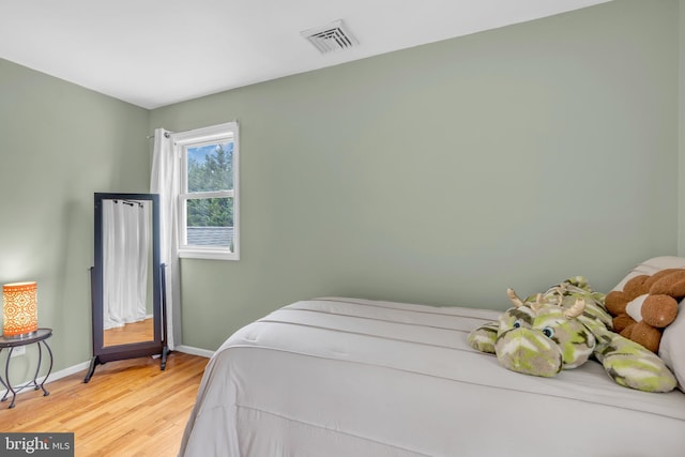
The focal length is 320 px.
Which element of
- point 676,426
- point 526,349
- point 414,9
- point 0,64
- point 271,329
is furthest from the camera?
point 0,64

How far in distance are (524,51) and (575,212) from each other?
41.9 inches

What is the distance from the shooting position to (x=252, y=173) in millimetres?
2920

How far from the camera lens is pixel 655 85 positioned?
1.75m

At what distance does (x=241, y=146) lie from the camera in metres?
2.97

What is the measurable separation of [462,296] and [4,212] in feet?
11.5

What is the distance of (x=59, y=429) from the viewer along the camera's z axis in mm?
2027

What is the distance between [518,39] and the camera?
6.69 feet

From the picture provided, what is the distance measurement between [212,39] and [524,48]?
2.09m

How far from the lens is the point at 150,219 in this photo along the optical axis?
3033 mm

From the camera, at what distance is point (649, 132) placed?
1.76 m

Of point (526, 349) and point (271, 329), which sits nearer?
point (526, 349)

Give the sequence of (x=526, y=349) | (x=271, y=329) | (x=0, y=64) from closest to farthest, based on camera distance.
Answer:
(x=526, y=349), (x=271, y=329), (x=0, y=64)

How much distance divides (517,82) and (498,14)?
43cm

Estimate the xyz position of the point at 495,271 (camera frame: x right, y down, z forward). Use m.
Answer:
(1.00, 0.28, 2.08)

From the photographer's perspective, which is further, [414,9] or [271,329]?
[414,9]

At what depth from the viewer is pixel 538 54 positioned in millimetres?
1984

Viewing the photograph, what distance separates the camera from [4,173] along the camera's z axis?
245cm

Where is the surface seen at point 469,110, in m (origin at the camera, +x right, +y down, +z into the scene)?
(0.86, -0.80, 2.15)

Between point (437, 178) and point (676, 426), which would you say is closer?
point (676, 426)

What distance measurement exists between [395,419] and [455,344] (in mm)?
457

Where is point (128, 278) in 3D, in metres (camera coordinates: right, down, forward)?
(-1.99, 0.47, 2.95)

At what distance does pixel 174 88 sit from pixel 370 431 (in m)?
3.24
